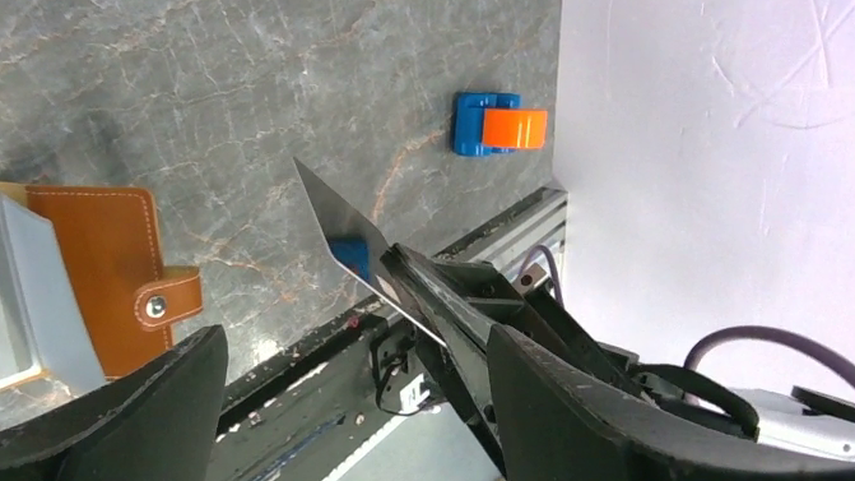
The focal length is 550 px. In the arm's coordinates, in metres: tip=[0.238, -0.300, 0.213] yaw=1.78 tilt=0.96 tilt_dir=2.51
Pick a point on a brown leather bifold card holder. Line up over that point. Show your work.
Brown leather bifold card holder: pixel (138, 295)
Where the gripper would land: (119, 242)
Offset right in the picture ≈ -0.002 m
Offset up in the picture ≈ -0.020 m
Picture right, in the arm's axes = (cos(yaw), sin(yaw)) = (cos(1.78), sin(1.78)) = (-0.208, 0.978)
Picture up, in the arm's axes = (-sin(yaw), cos(yaw)) = (-0.978, -0.208)
Move = offset right × picture right + offset up × picture up = -0.002 × (-0.208, 0.978) + (-0.020) × (-0.978, -0.208) = (0.020, 0.002) m
Goal = tip + move = (0.238, -0.300) + (0.020, 0.002) = (0.258, -0.298) m
Distance to move = √(0.020² + 0.002²) = 0.02010 m
Lined up before the move (within 0.02 m)? 0.02010 ≥ 0.02, so no
